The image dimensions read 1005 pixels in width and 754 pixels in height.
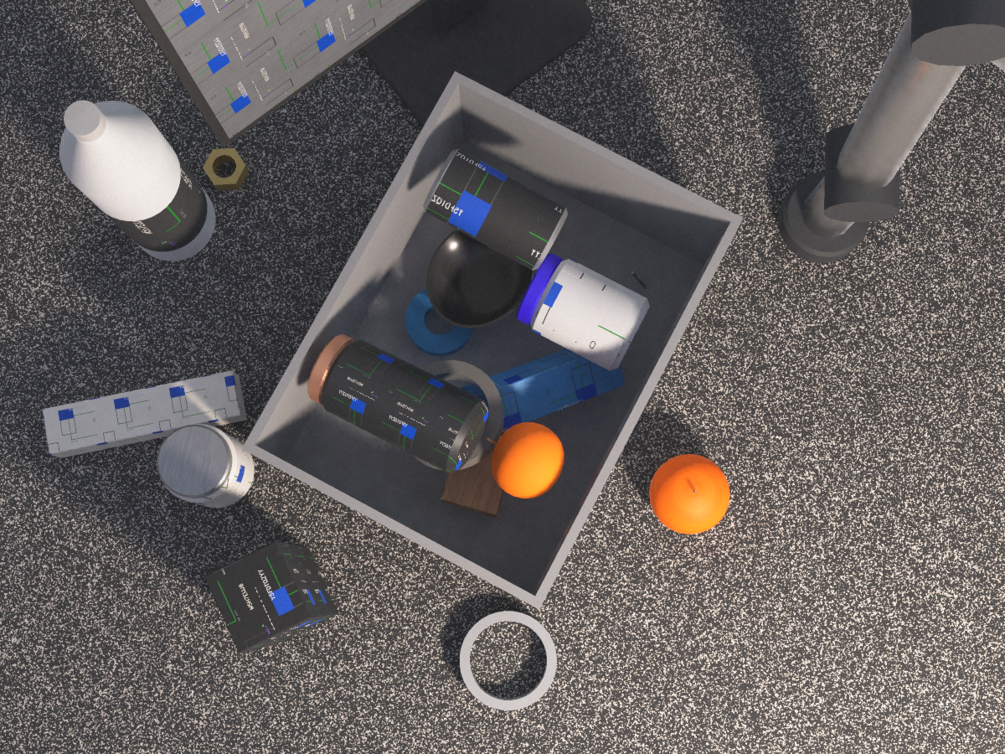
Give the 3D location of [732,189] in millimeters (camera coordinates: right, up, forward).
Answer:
(241, 196, 1419)

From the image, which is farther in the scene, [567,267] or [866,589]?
[866,589]

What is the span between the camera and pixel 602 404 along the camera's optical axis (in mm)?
1381

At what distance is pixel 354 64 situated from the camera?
144.1 centimetres

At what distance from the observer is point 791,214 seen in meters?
1.379

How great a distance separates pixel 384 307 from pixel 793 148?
46.1 cm

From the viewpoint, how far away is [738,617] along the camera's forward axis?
4.432 ft

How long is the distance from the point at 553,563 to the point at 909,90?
0.494 m

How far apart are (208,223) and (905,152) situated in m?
0.689

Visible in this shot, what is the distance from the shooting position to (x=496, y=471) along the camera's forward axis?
123.2 cm

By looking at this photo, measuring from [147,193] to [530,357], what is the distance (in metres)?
0.416

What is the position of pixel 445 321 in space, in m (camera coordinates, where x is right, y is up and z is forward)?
(-0.058, 0.057, 1.395)

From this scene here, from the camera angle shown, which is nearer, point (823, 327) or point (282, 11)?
point (282, 11)

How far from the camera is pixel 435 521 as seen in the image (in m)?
1.363

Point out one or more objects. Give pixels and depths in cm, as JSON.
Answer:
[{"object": "jar", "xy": [204, 466], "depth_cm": 125.8}]

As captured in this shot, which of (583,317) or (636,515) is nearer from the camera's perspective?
(583,317)

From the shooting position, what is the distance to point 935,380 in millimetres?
1388

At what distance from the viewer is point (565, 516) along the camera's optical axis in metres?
1.364
